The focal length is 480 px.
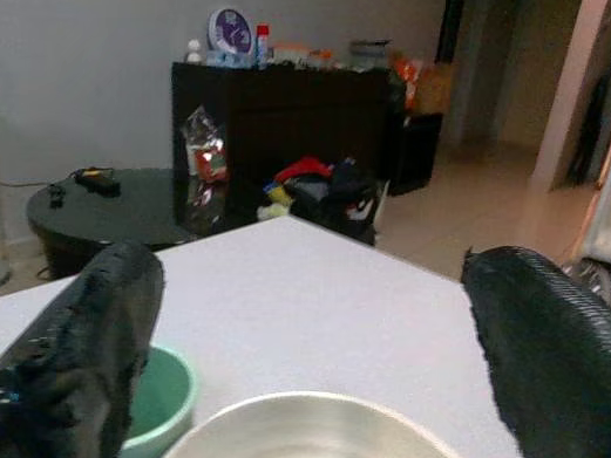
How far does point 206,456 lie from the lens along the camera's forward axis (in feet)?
0.802

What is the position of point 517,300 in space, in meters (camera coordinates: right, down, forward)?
(0.035, 0.012, 0.081)

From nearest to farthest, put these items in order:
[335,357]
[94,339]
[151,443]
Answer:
[94,339] → [151,443] → [335,357]

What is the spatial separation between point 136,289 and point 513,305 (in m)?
0.065

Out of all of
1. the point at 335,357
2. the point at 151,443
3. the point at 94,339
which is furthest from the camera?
the point at 335,357

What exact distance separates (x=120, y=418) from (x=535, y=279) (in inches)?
2.70

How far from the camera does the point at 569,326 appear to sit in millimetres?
70

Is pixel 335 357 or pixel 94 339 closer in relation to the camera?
pixel 94 339

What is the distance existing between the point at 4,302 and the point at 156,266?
452 millimetres

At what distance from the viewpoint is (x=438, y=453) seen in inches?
9.82

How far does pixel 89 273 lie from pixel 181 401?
234 millimetres

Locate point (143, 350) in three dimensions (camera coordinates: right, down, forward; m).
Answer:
(-0.028, 0.021, 0.080)

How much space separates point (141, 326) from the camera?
7.9 centimetres

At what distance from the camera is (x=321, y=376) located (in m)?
0.408

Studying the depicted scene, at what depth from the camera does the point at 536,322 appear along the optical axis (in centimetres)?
7.5

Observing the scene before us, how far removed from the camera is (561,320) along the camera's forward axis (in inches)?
2.79

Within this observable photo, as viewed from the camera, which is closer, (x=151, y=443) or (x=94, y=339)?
(x=94, y=339)

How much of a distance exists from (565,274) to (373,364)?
36.6cm

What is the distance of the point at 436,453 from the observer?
250 millimetres

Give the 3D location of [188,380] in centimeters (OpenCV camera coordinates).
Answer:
(-6.9, 8.9, 27.5)

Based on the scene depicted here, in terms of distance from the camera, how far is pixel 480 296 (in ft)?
0.310

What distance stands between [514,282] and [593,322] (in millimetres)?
16
